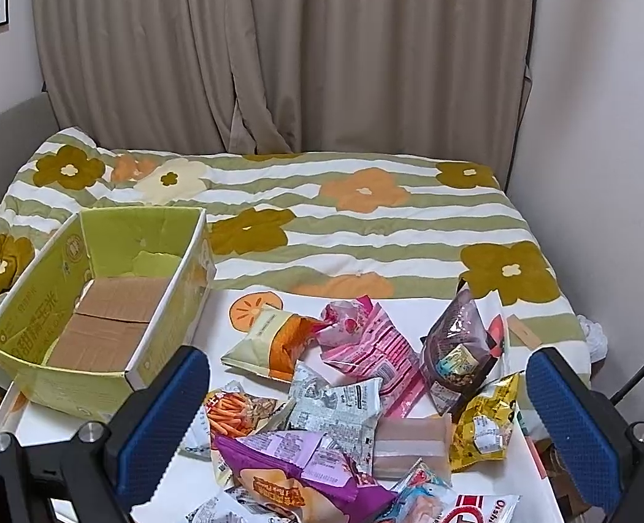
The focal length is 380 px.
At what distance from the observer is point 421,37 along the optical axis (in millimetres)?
1307

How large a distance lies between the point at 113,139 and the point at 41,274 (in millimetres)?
1389

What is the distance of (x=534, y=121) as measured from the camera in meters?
1.28

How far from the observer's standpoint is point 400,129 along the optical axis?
1.56 metres

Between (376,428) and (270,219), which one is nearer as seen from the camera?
(376,428)

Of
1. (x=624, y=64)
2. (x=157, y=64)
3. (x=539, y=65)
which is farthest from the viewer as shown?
(x=157, y=64)

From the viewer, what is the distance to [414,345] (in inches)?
19.42

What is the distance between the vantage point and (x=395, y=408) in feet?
1.36

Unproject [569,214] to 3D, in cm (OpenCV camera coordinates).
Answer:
(82.2, -15.3, 105.5)

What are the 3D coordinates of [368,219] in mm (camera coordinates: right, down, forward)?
(134, -123, 1086)

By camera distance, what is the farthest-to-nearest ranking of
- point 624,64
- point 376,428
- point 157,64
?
point 157,64, point 624,64, point 376,428

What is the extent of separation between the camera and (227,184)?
49.94 inches

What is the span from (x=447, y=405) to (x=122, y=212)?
558 mm

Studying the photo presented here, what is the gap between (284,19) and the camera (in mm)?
1244

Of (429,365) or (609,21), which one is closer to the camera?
(429,365)

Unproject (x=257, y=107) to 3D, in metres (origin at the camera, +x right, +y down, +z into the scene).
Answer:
(-0.272, -0.619, 1.428)

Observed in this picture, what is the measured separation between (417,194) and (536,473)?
1004 mm

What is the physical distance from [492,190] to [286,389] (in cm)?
105.0

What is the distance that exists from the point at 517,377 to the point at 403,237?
0.68 m

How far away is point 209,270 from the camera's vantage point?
56.9 centimetres

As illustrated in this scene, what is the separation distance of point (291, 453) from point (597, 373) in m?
0.97

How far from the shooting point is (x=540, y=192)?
1261mm
